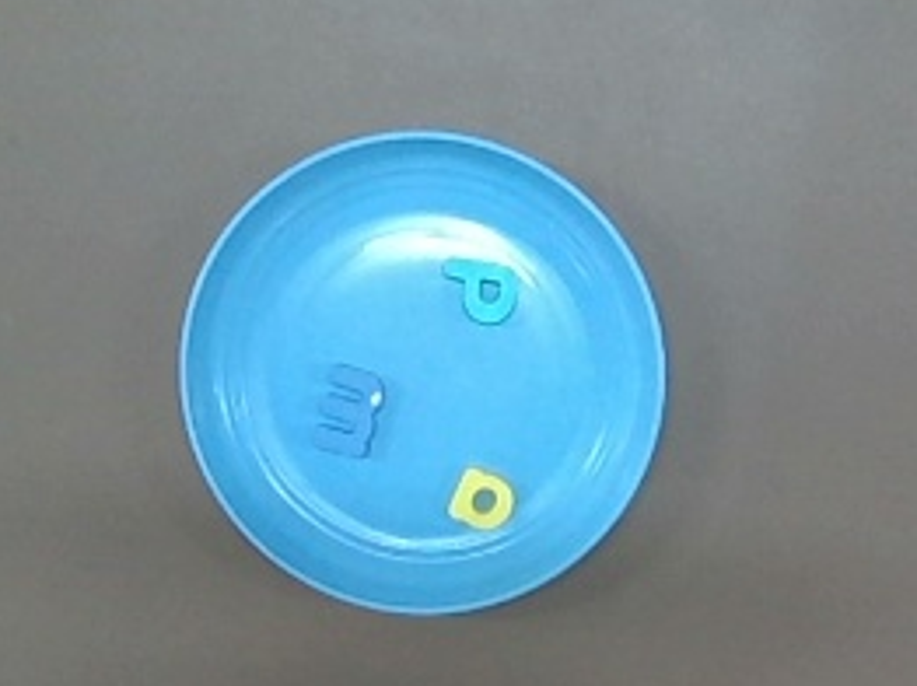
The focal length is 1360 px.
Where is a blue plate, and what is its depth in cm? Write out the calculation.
Pixel: (425, 334)
Opposite edges: (183, 372), (663, 372)
Size in pixels = 663 - 183 = 480 px
Real size ≈ 19.6 cm
Distance = focal length × real size / size in pixels = 1360 × 19.6 / 480 = 55.5 cm
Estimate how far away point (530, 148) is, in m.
0.56
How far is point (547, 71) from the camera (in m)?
0.56
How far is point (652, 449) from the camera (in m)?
0.56
